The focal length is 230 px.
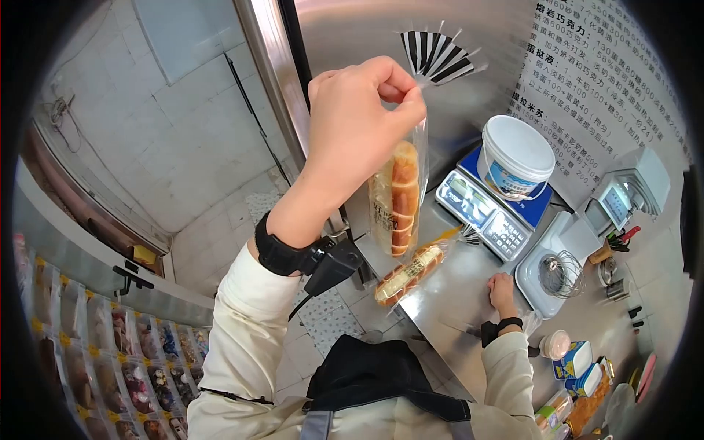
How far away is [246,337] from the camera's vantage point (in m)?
0.19

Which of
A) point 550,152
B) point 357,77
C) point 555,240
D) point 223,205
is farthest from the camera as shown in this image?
point 223,205

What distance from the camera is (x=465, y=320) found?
0.56 meters

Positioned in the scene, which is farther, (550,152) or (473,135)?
(473,135)

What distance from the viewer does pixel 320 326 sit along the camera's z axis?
1.26m

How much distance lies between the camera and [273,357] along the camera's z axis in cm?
21.1

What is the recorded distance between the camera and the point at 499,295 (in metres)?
0.48

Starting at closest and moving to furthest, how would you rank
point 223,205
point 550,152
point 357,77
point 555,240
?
point 357,77 < point 550,152 < point 555,240 < point 223,205

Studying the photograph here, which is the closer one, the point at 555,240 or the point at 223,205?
the point at 555,240

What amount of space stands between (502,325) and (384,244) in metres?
0.36

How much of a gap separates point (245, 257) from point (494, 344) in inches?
19.14

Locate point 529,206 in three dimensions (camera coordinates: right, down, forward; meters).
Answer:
(0.531, -0.048, 0.540)

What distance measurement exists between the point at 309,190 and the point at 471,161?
637mm

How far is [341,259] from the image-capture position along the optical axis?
0.20 meters

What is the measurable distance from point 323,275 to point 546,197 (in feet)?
2.53

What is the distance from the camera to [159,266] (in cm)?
144.4

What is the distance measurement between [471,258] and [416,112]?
56.8cm

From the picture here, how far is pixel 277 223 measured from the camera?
178 millimetres

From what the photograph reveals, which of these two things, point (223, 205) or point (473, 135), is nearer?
point (473, 135)

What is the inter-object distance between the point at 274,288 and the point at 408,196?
177mm

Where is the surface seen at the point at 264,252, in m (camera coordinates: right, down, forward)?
(-0.081, 0.026, 0.186)

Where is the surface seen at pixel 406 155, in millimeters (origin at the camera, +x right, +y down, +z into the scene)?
(52, -69, 223)

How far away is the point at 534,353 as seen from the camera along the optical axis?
41.0 centimetres
